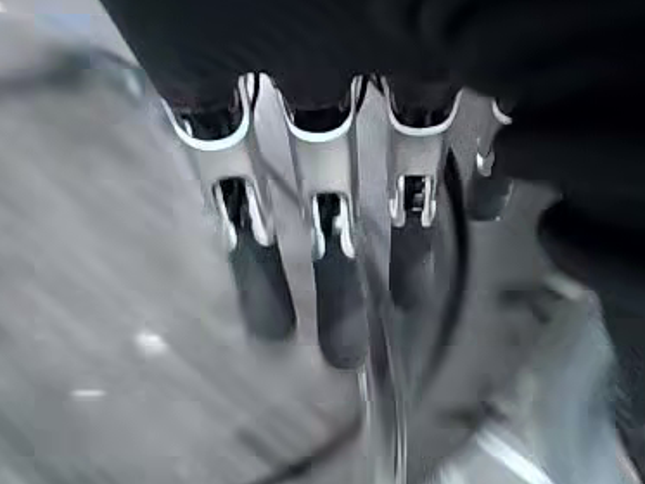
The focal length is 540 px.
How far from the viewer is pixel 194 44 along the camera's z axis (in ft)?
0.255

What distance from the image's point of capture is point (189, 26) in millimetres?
74

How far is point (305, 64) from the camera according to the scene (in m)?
0.078

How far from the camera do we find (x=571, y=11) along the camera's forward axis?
5.1 centimetres

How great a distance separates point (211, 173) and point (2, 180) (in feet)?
0.412

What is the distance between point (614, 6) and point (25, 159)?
0.703 ft

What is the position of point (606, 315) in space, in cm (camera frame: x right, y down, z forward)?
(3.5, 0.9, 6.3)

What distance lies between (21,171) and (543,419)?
297 millimetres

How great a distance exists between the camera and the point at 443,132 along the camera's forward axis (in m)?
0.124

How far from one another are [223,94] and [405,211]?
6.5 centimetres

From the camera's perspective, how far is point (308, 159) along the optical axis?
0.125 meters

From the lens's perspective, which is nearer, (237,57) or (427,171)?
(237,57)

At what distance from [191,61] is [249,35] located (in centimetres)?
1.2

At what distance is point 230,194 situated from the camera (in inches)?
5.08

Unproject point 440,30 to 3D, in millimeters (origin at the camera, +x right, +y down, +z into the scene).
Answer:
(13, -24, 62)

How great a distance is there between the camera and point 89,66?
0.694 ft

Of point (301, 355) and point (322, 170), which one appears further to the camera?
point (301, 355)

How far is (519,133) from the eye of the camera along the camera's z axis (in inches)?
2.53

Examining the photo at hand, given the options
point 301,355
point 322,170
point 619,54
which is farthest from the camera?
point 301,355

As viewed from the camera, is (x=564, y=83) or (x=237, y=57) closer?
(x=564, y=83)

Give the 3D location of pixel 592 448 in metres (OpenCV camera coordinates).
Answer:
(0.167, 0.128, 0.312)

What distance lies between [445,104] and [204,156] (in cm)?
5.1

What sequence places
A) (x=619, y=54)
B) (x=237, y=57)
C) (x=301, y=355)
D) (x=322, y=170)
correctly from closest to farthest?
1. (x=619, y=54)
2. (x=237, y=57)
3. (x=322, y=170)
4. (x=301, y=355)
